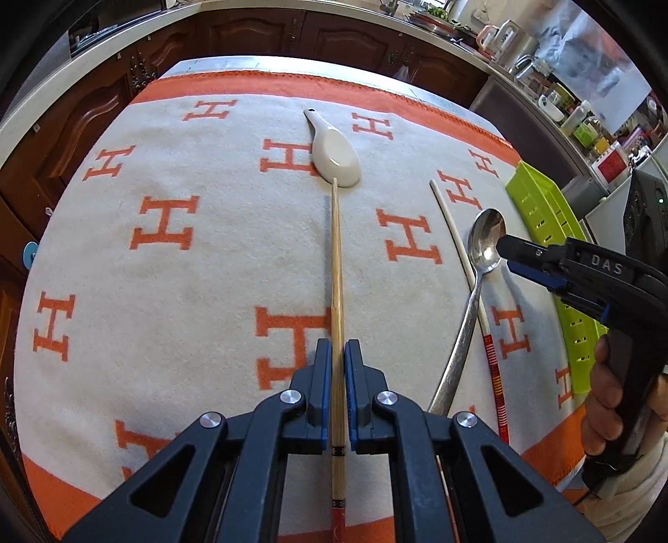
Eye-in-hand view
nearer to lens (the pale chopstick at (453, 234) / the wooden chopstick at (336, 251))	wooden chopstick
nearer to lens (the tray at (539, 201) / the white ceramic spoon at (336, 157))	white ceramic spoon
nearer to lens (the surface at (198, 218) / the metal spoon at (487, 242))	surface at (198, 218)
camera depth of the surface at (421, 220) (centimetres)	19.5
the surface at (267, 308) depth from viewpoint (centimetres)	13.7
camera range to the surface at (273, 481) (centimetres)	4.5
